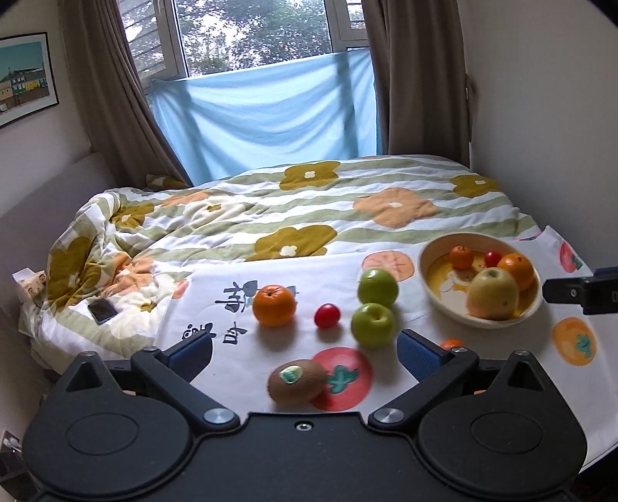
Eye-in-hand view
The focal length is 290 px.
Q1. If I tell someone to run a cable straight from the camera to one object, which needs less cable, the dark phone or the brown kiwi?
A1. The brown kiwi

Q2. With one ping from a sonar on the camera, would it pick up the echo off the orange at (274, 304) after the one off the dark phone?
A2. No

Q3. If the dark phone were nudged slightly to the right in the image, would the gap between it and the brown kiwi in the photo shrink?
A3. Yes

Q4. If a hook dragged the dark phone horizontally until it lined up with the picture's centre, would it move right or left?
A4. Right

